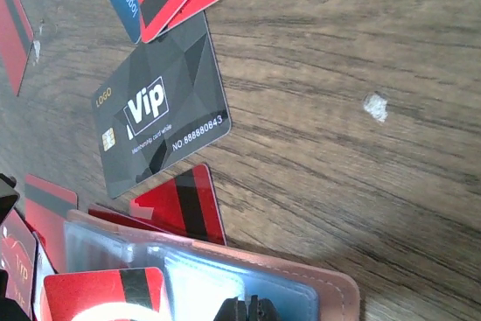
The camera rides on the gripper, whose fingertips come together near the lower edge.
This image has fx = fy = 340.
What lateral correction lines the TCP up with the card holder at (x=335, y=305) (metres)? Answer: From here, 0.023m right.
